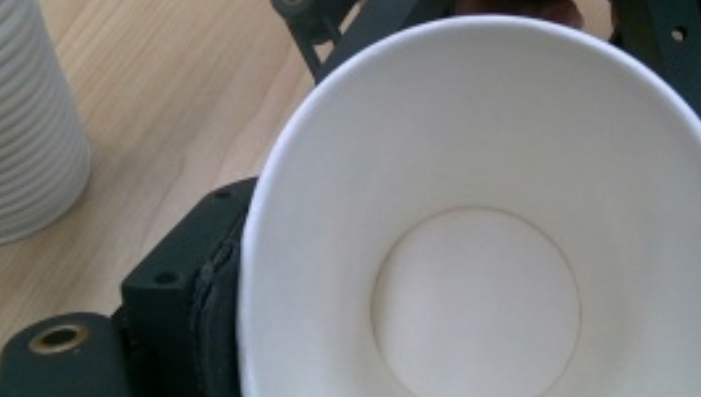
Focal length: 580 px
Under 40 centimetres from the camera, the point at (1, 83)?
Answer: Yes
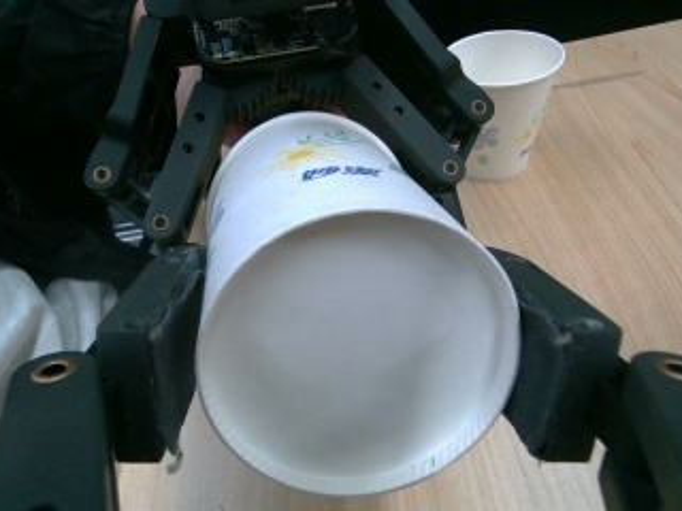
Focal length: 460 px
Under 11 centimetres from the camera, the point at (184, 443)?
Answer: No
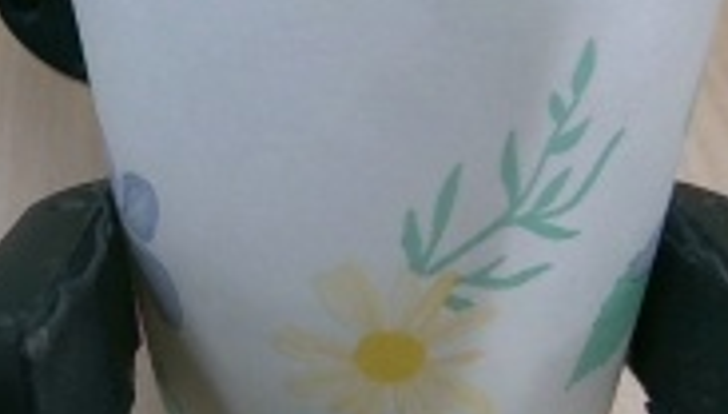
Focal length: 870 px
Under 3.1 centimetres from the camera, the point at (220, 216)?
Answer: No
